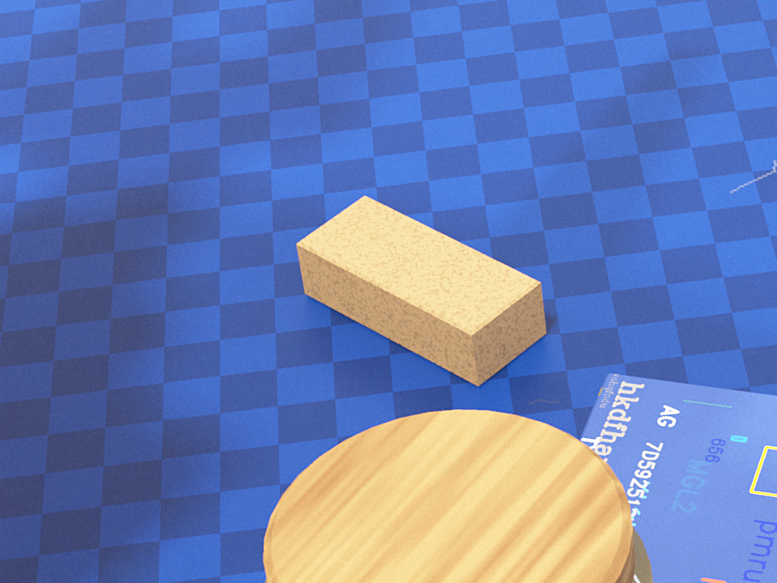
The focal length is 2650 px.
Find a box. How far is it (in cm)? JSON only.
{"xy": [422, 289], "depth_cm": 76.9}
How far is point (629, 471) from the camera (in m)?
0.69
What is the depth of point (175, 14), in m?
0.94
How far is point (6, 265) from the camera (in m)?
0.84
